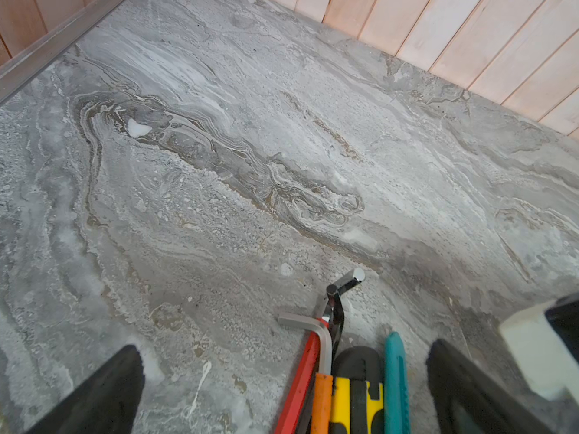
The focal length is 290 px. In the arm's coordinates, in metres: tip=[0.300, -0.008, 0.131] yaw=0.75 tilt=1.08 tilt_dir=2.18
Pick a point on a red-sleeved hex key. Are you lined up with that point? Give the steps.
Red-sleeved hex key: at (301, 369)
Spot straight below the gripper: (232, 384)
Offset right in the picture ≈ 0.047 m
Offset up in the picture ≈ 0.008 m
Picture right, in the arm's axes = (cos(yaw), sin(yaw)) = (cos(0.75), sin(0.75)) = (0.732, 0.682)
Picture up, in the arm's axes = (-sin(yaw), cos(yaw)) = (-0.682, 0.732)
Move = offset right × picture right + offset up × picture up = 0.047 × (0.732, 0.682) + 0.008 × (-0.682, 0.732) = (0.029, 0.038) m
Target = tip + move = (0.300, -0.008) + (0.029, 0.038) = (0.329, 0.030) m
Distance to move = √(0.029² + 0.038²) = 0.048 m
Lined up (within 0.02 m)? 0.048 ≥ 0.02, so no
